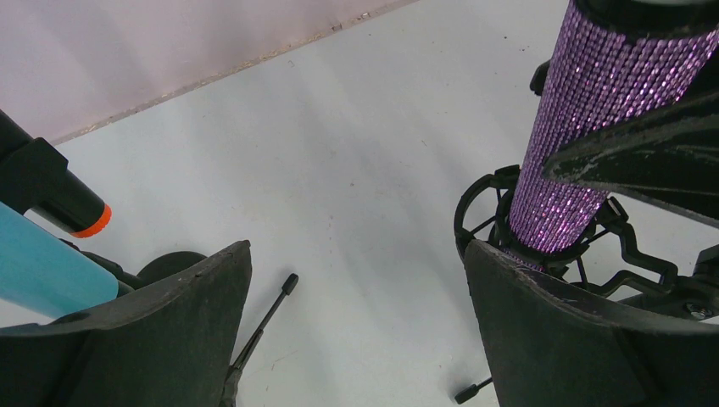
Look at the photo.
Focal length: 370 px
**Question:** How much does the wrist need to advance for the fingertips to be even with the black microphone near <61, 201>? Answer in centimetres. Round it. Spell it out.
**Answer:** eight centimetres

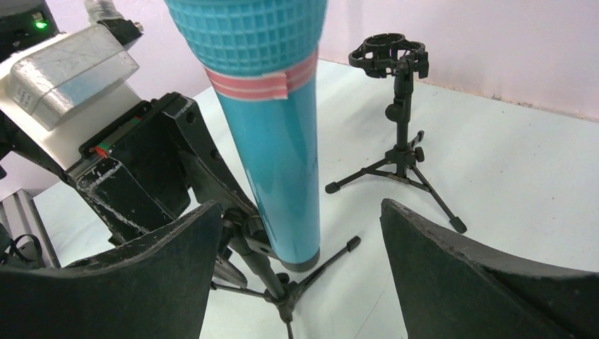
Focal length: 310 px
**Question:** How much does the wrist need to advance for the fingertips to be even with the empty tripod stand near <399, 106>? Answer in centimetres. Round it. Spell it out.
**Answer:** twenty centimetres

